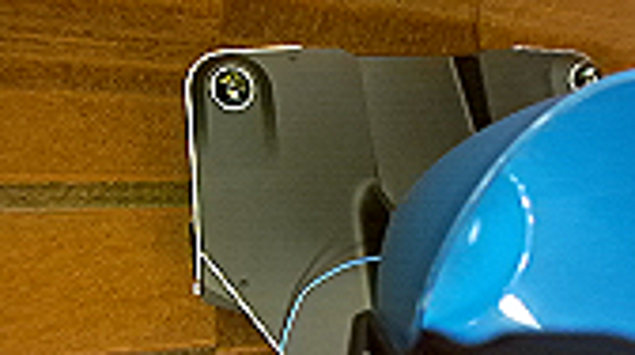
### For this image, determine the depth of the spot at pixel (621,92).
(1) 7.1 cm
(2) 11.8 cm
2

### Which lies at a shorter distance from the camera: the spot at pixel (156,194) or the spot at pixel (436,39)?
(1) the spot at pixel (436,39)
(2) the spot at pixel (156,194)
2

### Estimate how far from the lens the spot at pixel (103,319) is.
(1) 244.8 cm
(2) 124.8 cm
(3) 480.3 cm
(4) 63.6 cm
4

### What's the camera depth reading for the spot at pixel (20,179)?
(1) 116.1 cm
(2) 61.4 cm
2

